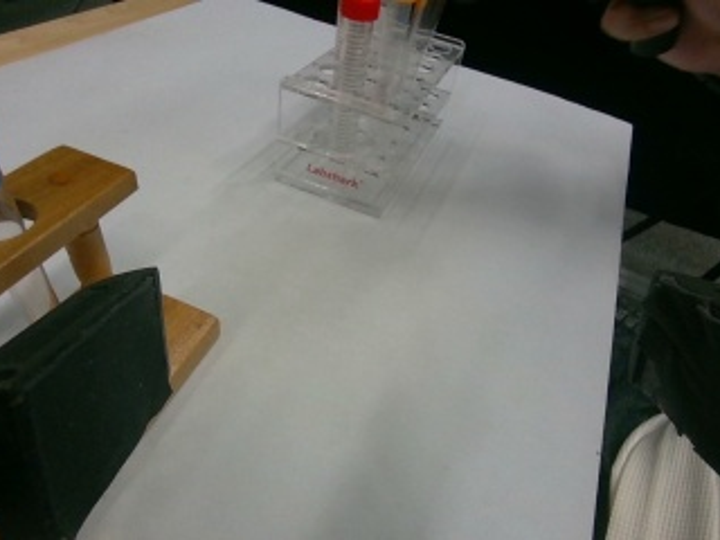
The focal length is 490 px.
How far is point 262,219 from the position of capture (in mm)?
310

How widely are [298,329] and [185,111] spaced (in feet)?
0.770

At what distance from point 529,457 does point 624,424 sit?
11.0 cm

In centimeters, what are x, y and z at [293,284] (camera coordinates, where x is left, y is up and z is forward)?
(3.7, -0.8, 27.4)

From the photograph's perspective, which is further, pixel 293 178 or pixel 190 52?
pixel 190 52

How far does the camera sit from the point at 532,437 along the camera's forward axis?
0.228 m

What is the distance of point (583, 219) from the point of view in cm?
36.5

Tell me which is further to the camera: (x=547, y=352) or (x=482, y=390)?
(x=547, y=352)

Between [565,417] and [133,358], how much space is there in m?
0.220

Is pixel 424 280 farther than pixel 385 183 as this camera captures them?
No

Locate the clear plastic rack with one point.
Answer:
(367,136)

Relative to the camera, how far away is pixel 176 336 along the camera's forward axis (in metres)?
0.219

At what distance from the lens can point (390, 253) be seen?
0.305m

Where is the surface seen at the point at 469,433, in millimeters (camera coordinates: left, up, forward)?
(-50, -75, 225)

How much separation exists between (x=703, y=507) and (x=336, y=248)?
233 millimetres

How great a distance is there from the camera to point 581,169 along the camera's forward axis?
41.8 centimetres

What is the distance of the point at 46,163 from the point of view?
181 millimetres

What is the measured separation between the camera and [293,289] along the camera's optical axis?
27.1 centimetres
